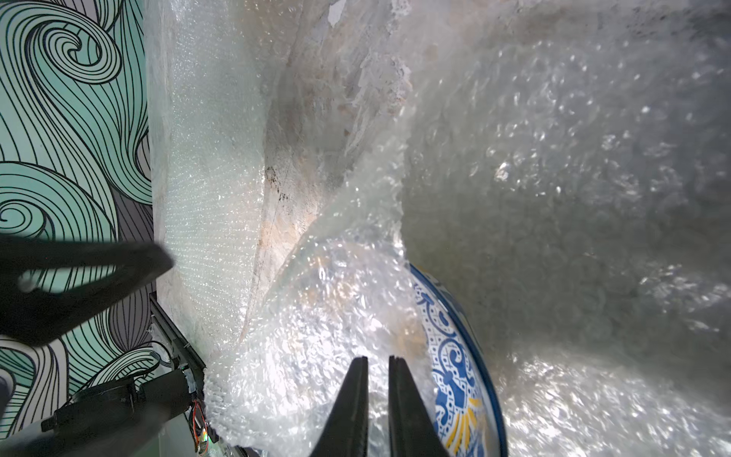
Find the real distance, not the image one, between pixel (330, 116) and pixel (648, 81).
approx. 7 inches
Find the real distance, not the image one, between pixel (561, 64) and pixel (572, 352).
approx. 5 inches
Find the real distance, not the image one, between pixel (82, 362) and pixel (168, 354).
approx. 8 inches
Compare the depth of pixel (648, 81) and pixel (168, 354); which is closer to the camera?
pixel (648, 81)
Depth check: is pixel (561, 64) in front of pixel (112, 144) from the camera's point of view?
yes
Depth reading at pixel (330, 116)?
approx. 7 inches
